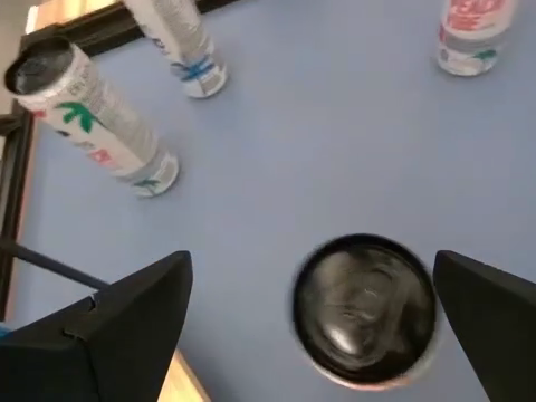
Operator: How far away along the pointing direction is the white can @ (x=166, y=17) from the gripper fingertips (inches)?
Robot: 10.5 inches
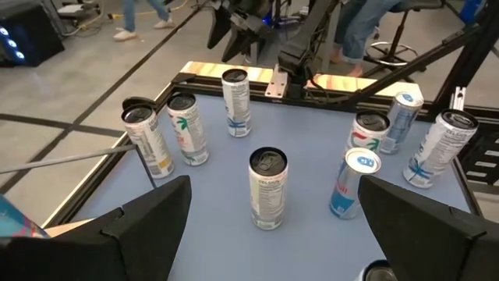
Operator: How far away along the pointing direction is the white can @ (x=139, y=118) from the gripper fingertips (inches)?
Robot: 13.0 inches
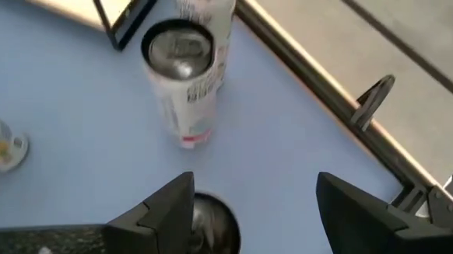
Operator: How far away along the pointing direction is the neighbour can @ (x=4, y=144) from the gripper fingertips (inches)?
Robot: 5.6 inches
